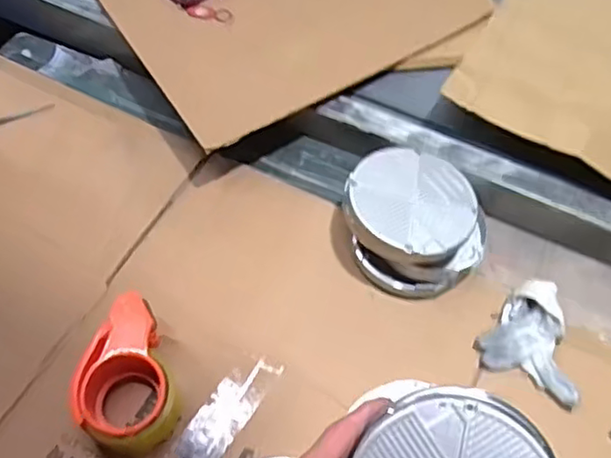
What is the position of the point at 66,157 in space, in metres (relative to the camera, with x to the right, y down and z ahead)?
(-0.299, -0.090, 0.794)

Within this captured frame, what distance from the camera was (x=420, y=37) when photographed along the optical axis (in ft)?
2.697

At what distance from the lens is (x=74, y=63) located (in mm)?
899

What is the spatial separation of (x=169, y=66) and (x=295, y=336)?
373mm

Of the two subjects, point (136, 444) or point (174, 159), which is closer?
point (136, 444)

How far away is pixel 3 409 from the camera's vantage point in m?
0.629

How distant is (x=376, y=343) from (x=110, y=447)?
0.932ft

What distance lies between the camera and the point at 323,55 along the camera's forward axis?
83.0cm

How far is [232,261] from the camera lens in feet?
2.368

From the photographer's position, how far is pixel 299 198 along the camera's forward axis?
0.757 metres

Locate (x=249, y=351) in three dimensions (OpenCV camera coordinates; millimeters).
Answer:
(-59, 129, 675)

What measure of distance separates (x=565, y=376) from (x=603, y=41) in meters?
0.418

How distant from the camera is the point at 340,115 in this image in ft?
2.525

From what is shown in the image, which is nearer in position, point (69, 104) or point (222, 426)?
point (222, 426)

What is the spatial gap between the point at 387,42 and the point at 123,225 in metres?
0.404

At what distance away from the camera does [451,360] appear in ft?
2.199

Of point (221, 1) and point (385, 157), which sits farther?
point (221, 1)

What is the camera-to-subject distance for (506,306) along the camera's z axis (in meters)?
0.691

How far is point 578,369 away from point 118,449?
46.2 cm

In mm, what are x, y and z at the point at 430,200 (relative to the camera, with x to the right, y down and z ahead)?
(131, -30, 674)

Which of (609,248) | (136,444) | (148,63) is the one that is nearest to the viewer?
(136,444)

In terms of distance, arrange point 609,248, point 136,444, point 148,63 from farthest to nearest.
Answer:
point 148,63 → point 609,248 → point 136,444

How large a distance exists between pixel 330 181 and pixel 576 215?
27.7 cm
